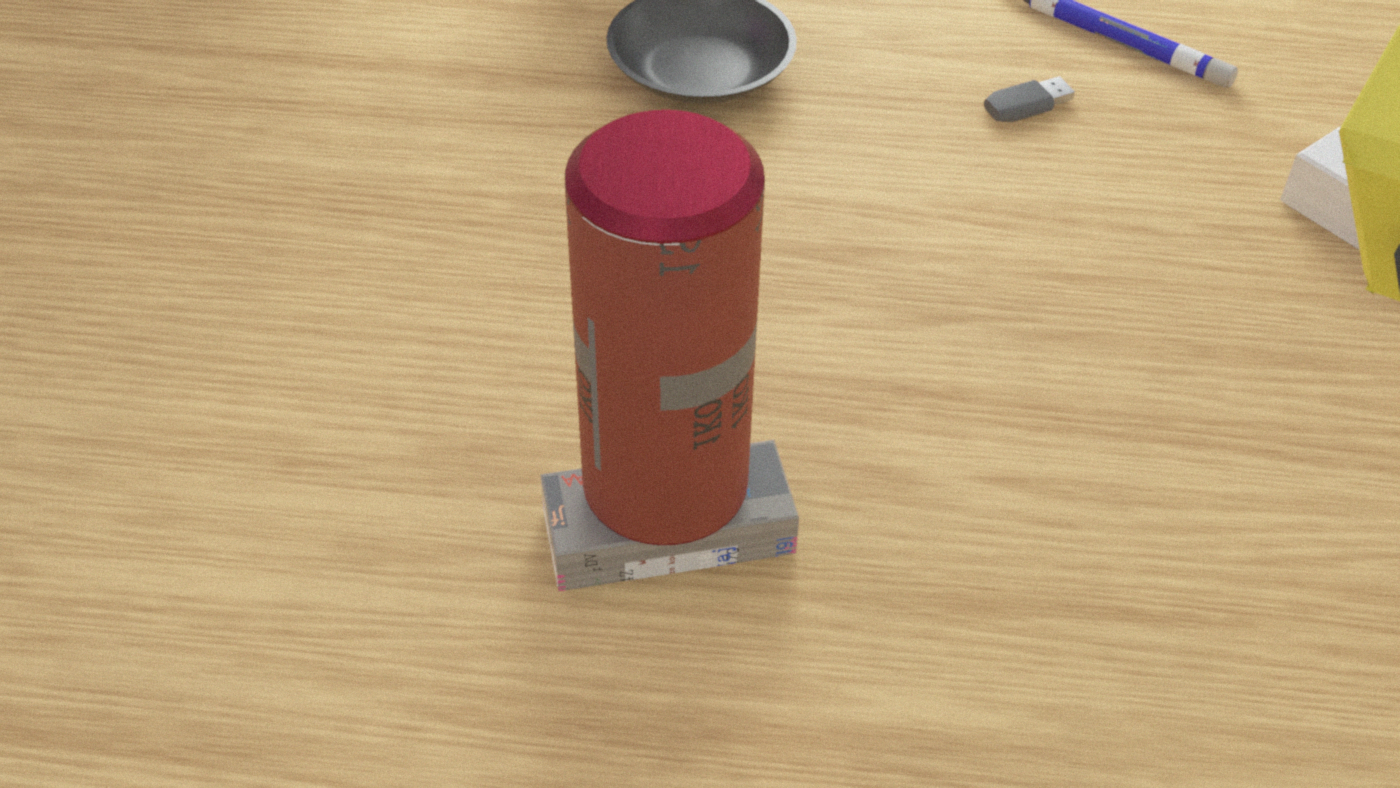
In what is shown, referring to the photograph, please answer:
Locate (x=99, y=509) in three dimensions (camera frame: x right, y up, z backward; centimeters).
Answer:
(-20.0, -3.8, -54.3)

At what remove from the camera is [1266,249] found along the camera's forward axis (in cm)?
63.9

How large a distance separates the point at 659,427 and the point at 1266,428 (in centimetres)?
23.8

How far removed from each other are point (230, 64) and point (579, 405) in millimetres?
319

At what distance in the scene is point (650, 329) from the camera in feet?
1.431

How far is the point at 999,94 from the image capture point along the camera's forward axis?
27.26 inches

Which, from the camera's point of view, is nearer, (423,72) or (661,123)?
(661,123)

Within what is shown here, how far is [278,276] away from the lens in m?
0.621

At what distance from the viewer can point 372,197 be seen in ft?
2.142

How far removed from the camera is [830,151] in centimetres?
67.7

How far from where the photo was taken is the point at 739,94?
67.8cm

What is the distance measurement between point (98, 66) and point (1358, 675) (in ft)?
1.832

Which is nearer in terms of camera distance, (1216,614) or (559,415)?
(1216,614)

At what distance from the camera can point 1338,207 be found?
0.637 metres

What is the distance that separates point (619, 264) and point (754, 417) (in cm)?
16.3

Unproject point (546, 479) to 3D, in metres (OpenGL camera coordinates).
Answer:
(-0.050, -0.028, -0.528)

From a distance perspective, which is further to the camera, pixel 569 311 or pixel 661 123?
pixel 569 311
